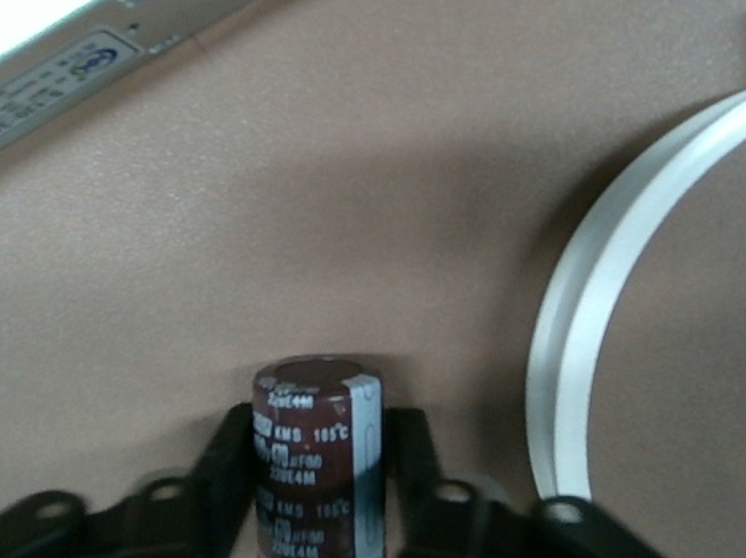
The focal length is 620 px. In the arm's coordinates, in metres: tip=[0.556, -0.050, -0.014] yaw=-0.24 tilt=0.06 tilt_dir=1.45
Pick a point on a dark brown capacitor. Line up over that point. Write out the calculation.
Dark brown capacitor: at (310, 472)
Going straight down, the gripper lands at: (324, 465)
Error right in the image ≈ 0.000 m
Error up in the image ≈ 0.012 m
Image right, in the arm's axes = (cos(yaw), sin(yaw)) = (cos(-0.24), sin(-0.24)) = (0.971, -0.238)
Image up, in the arm's axes = (-sin(yaw), cos(yaw)) = (0.238, 0.971)
Move = error right × image right + error up × image up = 0.000 × (0.971, -0.238) + 0.012 × (0.238, 0.971) = (0.003, 0.012) m
New position = tip + move = (0.556, -0.050) + (0.003, 0.012) = (0.559, -0.038) m
Length of the move = √(0.003² + 0.012²) = 0.012 m
Lined up to begin with (within 0.02 m)? 0.012 < 0.02, so yes
